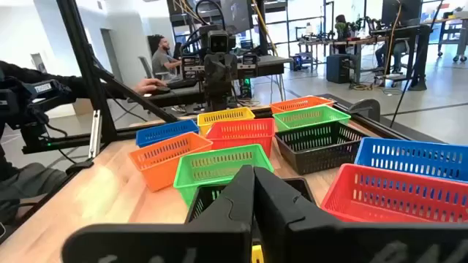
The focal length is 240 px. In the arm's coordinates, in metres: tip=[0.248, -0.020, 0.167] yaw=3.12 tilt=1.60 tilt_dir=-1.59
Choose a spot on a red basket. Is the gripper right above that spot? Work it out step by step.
Red basket: pixel (374, 194)
Going straight down, the gripper lands: below the image
Offset right in the image ≈ 0.173 m
Offset up in the image ≈ 0.188 m
Image right, in the arm's axes = (cos(yaw), sin(yaw)) = (cos(3.12), sin(3.12)) = (-1.000, 0.022)
Image up, in the arm's axes = (-sin(yaw), cos(yaw)) = (-0.022, -1.000)
Move = offset right * image right + offset up * image up = 0.173 * (-1.000, 0.022) + 0.188 * (-0.022, -1.000) = (-0.177, -0.184) m
New position = tip + move = (0.248, -0.020) + (-0.177, -0.184) = (0.071, -0.204) m
Distance to move = sqrt((-0.177)^2 + (-0.184)^2) = 0.255 m
Lined up (within 0.02 m)? 0.255 >= 0.02, so no
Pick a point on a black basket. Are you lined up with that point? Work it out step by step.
Black basket: pixel (332, 150)
Going straight down, the gripper lands: below the image
Offset right in the image ≈ 0.159 m
Offset up in the image ≈ 0.307 m
Image right, in the arm's axes = (cos(yaw), sin(yaw)) = (cos(3.12), sin(3.12)) = (-1.000, 0.022)
Image up, in the arm's axes = (-sin(yaw), cos(yaw)) = (-0.022, -1.000)
Move = offset right * image right + offset up * image up = 0.159 * (-1.000, 0.022) + 0.307 * (-0.022, -1.000) = (-0.166, -0.304) m
New position = tip + move = (0.248, -0.020) + (-0.166, -0.304) = (0.082, -0.324) m
Distance to move = sqrt((-0.166)^2 + (-0.304)^2) = 0.346 m
Lined up (within 0.02 m)? 0.346 >= 0.02, so no
